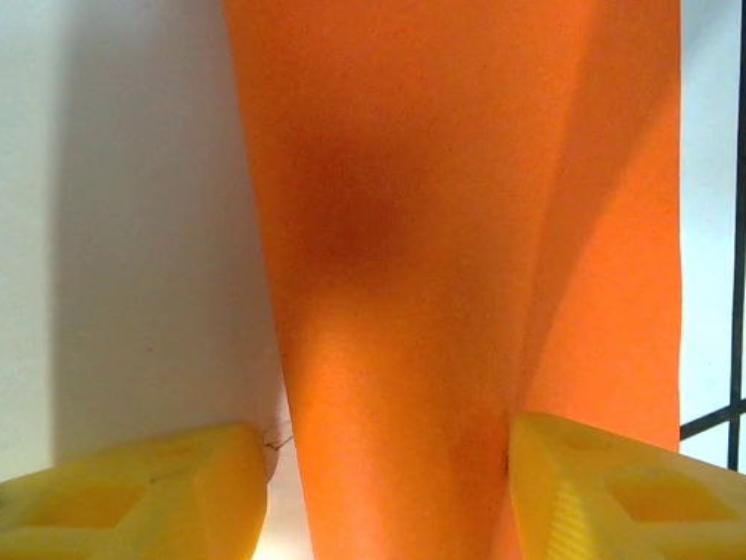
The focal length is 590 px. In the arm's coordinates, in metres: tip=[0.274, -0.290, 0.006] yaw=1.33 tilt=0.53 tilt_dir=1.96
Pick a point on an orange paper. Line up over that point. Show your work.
Orange paper: at (454, 39)
Where the gripper would land: (374, 439)
Gap right in the picture ≈ 0.013 m
Gap up in the picture ≈ 0.063 m
Picture right, in the arm's axes = (cos(yaw), sin(yaw)) = (cos(1.33), sin(1.33)) = (0.238, 0.971)
Picture up, in the arm's axes = (-sin(yaw), cos(yaw)) = (-0.971, 0.238)
Move = gap right · picture right + gap up · picture up = 0.013 · (0.238, 0.971) + 0.063 · (-0.971, 0.238) = (-0.058, 0.028) m
New position = tip + move = (0.274, -0.290) + (-0.058, 0.028) = (0.216, -0.262) m
Distance to move = √((-0.058)² + 0.028²) = 0.064 m
Already lined up (within 0.02 m)? 0.064 ≥ 0.02, so no
